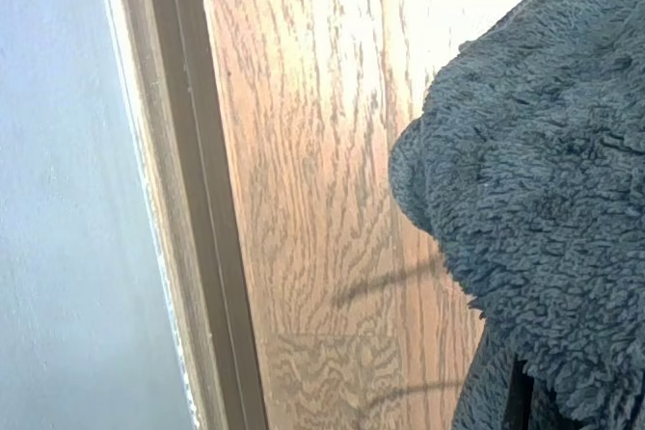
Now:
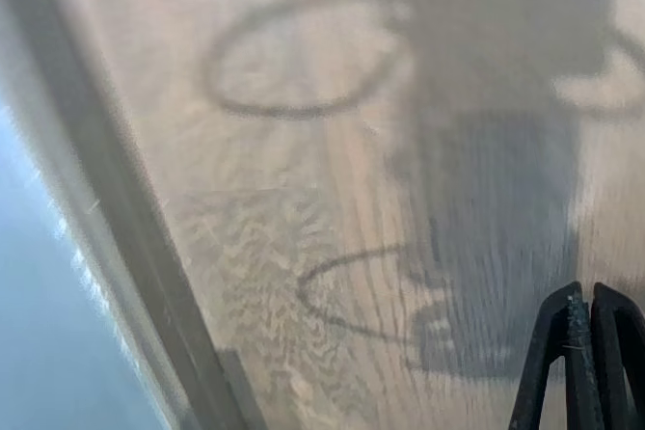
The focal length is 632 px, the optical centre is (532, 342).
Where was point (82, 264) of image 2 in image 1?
[187, 385]
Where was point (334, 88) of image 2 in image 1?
[419, 253]
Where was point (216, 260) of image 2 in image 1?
[294, 395]
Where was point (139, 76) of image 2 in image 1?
[265, 237]
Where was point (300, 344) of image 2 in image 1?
out of view
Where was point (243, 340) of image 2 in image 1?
out of view
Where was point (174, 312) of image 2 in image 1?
out of view
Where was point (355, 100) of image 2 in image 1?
[437, 267]
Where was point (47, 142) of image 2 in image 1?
[187, 282]
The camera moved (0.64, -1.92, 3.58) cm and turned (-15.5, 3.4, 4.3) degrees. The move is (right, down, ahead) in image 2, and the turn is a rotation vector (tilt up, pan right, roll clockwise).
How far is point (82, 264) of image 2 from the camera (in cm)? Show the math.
In image 1: (187, 385)
Lens distortion: small
Without the rotation = (187, 385) rotated by (15.5, -3.4, -4.3) degrees = (129, 240)
Disparity in x = 129 − 82 = 47 px
Pixels from centre = 129 − 532 = -403 px
Depth = (focal length × move right − pixels from centre × move ahead) ÷ disparity = (632 × 0.64 − (-403) × 3.58) ÷ 47 = (404.48 − (-1442.74)) ÷ 47 = 1847.22 ÷ 47 = 39.3 cm
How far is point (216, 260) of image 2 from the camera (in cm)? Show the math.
In image 1: (294, 395)
Lens distortion: small
Without the rotation = (294, 395) rotated by (15.5, -3.4, -4.3) degrees = (246, 242)
Disparity in x = 246 − 216 = 30 px
Pixels from centre = 246 − 532 = -286 px
Depth = (focal length × move right − pixels from centre × move ahead) ÷ disparity = (632 × 0.64 − (-286) × 3.58) ÷ 30 = (404.48 − (-1023.88)) ÷ 30 = 1428.36 ÷ 30 = 47.6 cm
